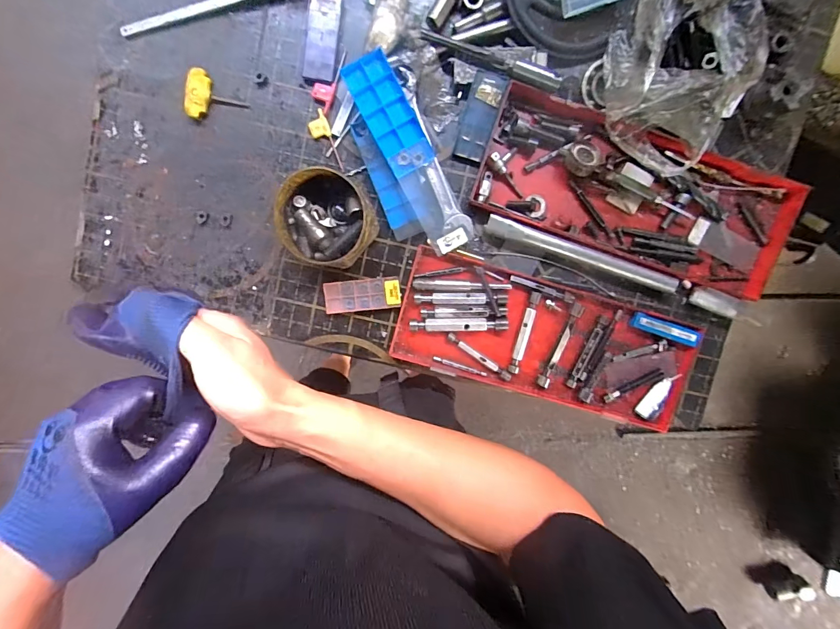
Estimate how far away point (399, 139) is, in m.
0.465
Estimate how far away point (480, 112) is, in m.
0.473
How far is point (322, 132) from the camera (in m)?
0.490
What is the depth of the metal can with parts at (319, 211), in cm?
47.5
